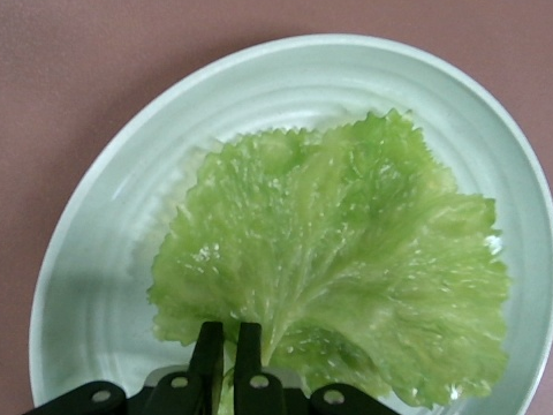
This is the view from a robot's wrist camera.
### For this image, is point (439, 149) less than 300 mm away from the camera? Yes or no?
Yes.

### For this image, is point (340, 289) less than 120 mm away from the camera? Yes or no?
No.

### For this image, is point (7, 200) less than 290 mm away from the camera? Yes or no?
Yes.

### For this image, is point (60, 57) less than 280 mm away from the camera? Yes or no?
Yes.

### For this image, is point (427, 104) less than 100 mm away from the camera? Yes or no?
No.

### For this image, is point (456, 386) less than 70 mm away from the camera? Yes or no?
No.

